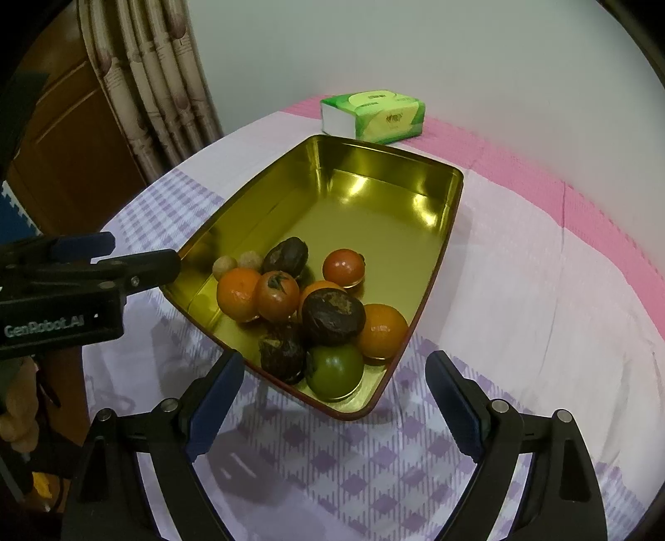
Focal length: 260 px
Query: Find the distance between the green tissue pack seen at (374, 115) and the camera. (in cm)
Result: About 28.5 cm.
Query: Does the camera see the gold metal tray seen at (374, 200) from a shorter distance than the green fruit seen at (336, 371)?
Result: no
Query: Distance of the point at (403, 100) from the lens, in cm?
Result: Close to 29.9 cm.
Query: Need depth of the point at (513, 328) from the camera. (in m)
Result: It's 0.172 m away.
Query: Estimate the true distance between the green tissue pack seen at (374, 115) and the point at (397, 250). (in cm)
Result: Around 20.2 cm, point to point.
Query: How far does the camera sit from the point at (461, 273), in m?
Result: The camera is 0.206 m from the point at (461, 273).
